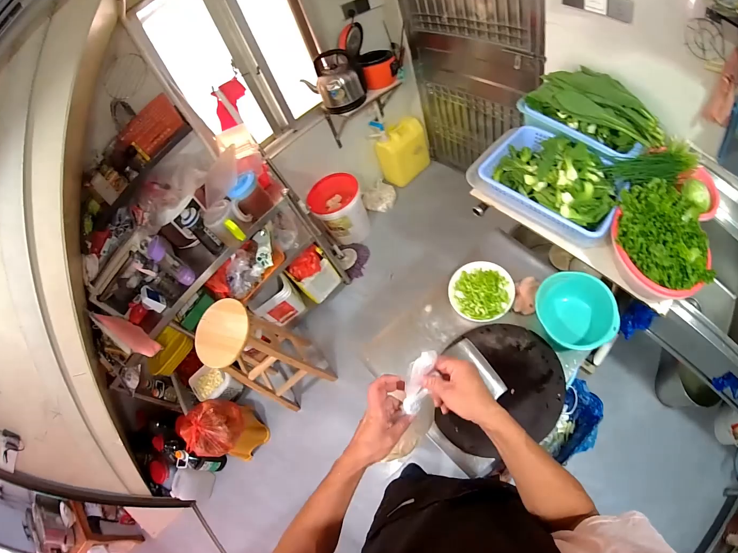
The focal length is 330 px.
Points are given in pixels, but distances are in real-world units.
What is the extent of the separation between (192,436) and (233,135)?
1.457 meters

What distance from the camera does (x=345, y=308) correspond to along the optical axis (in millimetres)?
1827

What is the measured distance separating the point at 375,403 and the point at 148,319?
1318mm

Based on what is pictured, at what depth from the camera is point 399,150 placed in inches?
75.09

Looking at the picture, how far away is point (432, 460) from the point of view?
1368 millimetres

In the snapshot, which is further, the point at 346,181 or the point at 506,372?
the point at 346,181

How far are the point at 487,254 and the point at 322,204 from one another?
1.164 meters

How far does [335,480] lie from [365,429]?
98 millimetres

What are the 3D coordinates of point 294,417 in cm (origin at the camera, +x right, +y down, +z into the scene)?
(-40.2, 72.8, 156.7)

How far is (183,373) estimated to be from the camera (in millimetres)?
1682

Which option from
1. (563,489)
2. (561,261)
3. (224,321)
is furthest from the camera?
(561,261)

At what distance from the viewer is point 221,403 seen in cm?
142.6

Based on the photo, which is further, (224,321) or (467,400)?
(224,321)

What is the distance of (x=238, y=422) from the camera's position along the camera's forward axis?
4.623 feet

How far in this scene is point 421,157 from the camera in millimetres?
2073

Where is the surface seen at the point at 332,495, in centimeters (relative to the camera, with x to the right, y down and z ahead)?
(-6.5, 33.0, 41.5)

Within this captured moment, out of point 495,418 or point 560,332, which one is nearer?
point 495,418

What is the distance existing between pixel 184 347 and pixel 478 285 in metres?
1.640

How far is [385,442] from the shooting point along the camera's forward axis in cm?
46.5

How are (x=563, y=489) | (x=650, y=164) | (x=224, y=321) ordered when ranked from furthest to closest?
(x=224, y=321)
(x=650, y=164)
(x=563, y=489)

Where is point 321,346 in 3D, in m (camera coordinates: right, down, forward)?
(-0.269, 0.393, 1.814)

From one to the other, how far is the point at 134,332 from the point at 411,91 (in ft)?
6.841

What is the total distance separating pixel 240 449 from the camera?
1.598 metres
